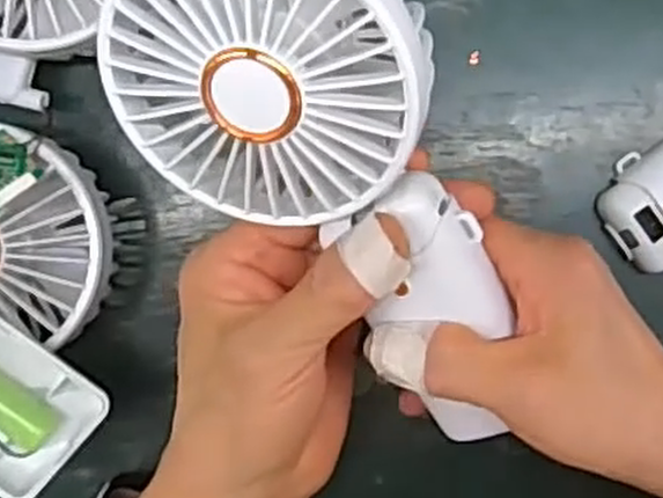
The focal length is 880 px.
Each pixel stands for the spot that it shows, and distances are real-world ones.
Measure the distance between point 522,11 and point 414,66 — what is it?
139mm

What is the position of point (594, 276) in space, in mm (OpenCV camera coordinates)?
(81, 8, 262)

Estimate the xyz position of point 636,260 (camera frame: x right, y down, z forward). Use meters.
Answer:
(0.125, 0.005, 0.343)

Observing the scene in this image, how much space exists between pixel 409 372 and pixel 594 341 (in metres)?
0.06

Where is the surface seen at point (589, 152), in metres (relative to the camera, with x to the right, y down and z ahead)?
(0.107, -0.040, 0.349)

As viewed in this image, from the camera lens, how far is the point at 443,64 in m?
0.35

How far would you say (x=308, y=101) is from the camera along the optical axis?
237 mm

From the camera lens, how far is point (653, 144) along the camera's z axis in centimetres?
34.7

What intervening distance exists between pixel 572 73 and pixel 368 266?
147 millimetres

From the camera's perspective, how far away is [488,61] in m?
0.35

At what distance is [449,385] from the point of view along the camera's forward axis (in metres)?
0.26

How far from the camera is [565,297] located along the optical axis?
0.853 ft

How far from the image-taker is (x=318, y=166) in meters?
0.25

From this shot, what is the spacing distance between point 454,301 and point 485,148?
0.334 ft

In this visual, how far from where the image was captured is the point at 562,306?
259 mm

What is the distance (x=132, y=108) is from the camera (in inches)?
10.39
